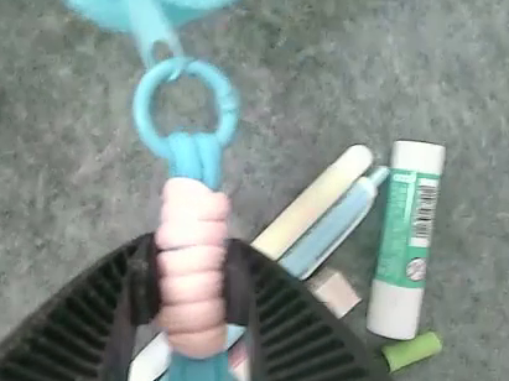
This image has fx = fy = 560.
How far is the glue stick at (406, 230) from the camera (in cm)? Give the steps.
Actual span ~ 8.3 cm
Endpoints: (390, 337), (420, 142)
Span in the image = sqrt((420 - 390)**2 + (337 - 142)**2) = 197 px
Depth = focal length * actual span / span in the image = 560 * 8.3 / 197 = 23.6 cm
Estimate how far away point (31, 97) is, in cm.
22.1
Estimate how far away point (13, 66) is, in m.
0.22
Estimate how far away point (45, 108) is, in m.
0.22
